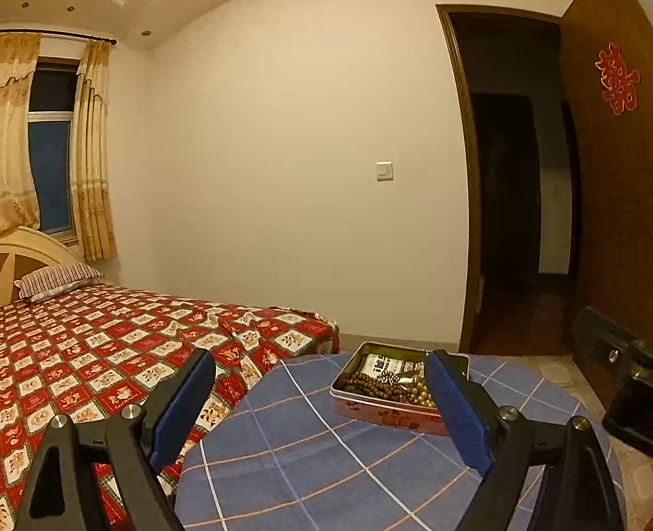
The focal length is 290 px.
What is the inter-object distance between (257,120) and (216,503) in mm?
1889

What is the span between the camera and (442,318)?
1.519 metres

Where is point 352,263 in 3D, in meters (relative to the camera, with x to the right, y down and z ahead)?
(0.147, -0.011, 1.631)

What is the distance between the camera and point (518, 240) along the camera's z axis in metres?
2.610

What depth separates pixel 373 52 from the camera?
4.274ft

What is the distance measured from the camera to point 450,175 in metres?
1.338

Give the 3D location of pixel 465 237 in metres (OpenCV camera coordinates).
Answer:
(0.726, -0.147, 1.381)

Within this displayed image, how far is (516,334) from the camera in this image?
5.473 feet

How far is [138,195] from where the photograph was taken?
80.78 inches

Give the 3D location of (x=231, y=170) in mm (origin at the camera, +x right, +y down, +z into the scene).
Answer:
(-630, -637, 1785)

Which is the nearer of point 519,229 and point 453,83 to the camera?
point 453,83

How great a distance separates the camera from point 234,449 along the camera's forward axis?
12.53 inches

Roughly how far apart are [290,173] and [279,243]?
0.436 metres

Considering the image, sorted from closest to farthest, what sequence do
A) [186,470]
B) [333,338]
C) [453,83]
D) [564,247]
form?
[186,470]
[333,338]
[453,83]
[564,247]

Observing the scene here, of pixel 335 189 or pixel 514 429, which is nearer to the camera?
pixel 514 429

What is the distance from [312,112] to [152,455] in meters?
1.742

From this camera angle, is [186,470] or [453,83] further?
[453,83]

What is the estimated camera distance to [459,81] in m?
1.174

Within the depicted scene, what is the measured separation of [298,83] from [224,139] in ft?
2.085

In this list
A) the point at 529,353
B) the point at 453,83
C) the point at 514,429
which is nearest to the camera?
the point at 514,429

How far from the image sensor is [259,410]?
1.320 ft

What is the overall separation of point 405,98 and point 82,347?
1.769 metres

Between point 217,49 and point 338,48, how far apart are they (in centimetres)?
100.5
